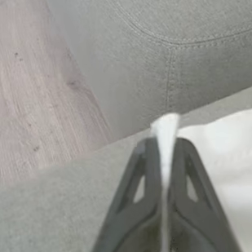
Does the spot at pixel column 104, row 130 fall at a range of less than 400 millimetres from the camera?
no
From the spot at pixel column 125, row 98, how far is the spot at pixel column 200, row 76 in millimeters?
102
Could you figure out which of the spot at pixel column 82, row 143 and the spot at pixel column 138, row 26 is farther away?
spot at pixel column 82, row 143
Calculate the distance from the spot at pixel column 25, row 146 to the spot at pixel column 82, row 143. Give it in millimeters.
114
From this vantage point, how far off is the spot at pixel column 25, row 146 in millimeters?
799
